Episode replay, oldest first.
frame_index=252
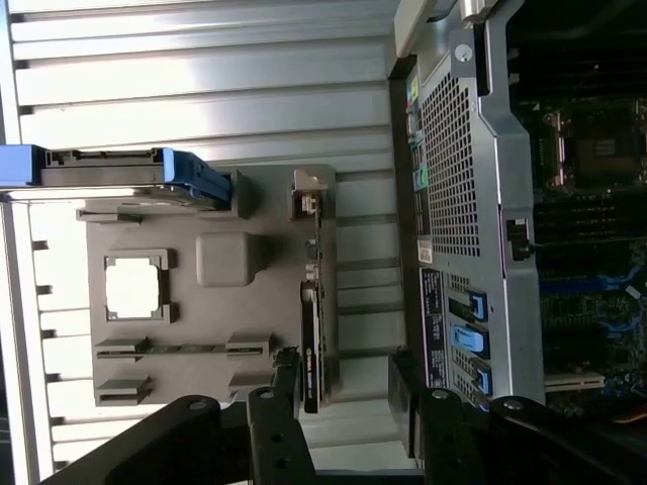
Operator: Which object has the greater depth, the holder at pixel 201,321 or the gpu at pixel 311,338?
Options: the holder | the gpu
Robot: the holder
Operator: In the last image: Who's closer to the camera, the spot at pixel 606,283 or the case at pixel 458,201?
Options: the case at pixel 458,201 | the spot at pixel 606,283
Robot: the case at pixel 458,201
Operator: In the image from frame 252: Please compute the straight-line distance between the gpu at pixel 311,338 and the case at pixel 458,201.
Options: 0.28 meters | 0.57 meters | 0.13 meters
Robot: 0.13 meters
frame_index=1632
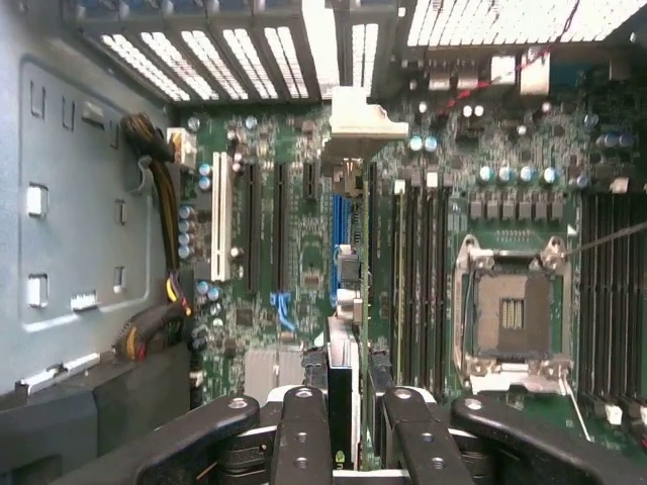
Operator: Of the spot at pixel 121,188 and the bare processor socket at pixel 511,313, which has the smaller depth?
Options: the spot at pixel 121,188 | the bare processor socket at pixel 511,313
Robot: the spot at pixel 121,188
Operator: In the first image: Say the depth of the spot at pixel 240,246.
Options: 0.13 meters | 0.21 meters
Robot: 0.21 meters
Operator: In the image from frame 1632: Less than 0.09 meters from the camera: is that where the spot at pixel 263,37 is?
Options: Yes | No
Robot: No
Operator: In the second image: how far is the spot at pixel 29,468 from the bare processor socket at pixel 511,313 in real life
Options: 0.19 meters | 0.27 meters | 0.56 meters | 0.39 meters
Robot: 0.27 meters
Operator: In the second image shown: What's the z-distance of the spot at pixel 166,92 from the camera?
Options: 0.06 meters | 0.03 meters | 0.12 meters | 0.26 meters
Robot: 0.26 meters
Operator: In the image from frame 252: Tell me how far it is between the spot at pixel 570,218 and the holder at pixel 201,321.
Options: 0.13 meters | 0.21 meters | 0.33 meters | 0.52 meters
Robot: 0.33 meters
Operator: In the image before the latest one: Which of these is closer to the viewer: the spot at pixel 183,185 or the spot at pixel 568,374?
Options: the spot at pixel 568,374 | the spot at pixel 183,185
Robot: the spot at pixel 183,185
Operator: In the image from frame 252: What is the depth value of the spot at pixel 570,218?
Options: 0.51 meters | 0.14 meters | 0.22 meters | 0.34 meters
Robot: 0.34 meters
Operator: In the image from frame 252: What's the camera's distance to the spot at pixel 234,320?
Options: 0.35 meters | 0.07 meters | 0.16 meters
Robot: 0.35 meters
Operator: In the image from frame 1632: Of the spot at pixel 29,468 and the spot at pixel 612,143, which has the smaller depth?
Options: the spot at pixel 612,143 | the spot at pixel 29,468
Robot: the spot at pixel 29,468
